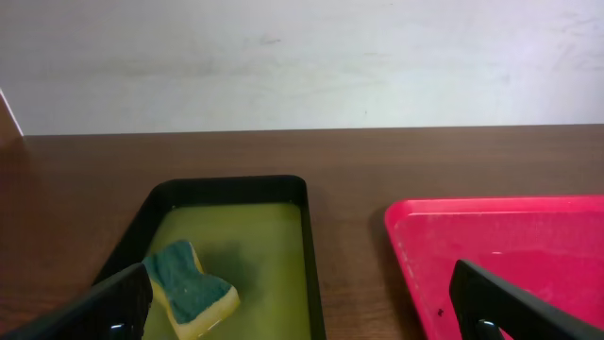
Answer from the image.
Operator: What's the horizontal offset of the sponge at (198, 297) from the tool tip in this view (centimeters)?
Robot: It's 8.4 centimeters to the left.
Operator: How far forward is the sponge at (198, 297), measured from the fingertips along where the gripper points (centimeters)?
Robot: Looks like 10.6 centimeters.
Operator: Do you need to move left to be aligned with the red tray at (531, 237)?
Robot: No
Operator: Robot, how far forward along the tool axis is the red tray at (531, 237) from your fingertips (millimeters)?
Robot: Approximately 208 millimeters.
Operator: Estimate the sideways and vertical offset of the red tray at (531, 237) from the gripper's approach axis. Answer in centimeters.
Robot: You'd move 26.2 centimeters to the right and 14.9 centimeters down.
